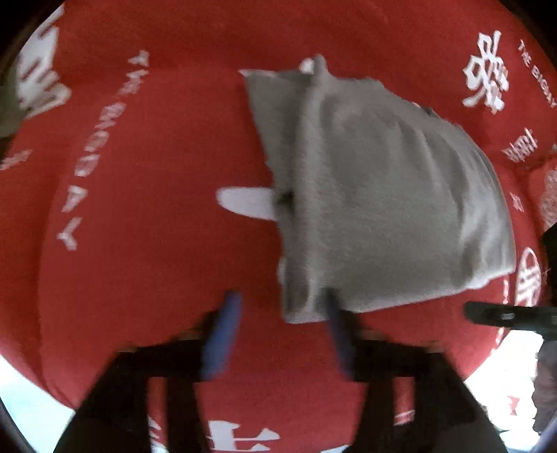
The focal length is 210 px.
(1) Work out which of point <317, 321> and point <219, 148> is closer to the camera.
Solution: Closer: point <317, 321>
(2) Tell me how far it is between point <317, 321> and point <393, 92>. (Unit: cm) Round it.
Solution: That's roughly 35 centimetres.
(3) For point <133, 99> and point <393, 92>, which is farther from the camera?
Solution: Point <393, 92> lies farther out.
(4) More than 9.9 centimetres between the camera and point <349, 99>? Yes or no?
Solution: yes
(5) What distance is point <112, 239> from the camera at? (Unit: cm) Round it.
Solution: Point <112, 239> sits about 14 centimetres away.
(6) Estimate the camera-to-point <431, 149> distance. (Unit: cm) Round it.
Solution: It's about 19 centimetres away.
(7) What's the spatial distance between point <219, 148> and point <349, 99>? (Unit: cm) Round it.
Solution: It's about 16 centimetres.
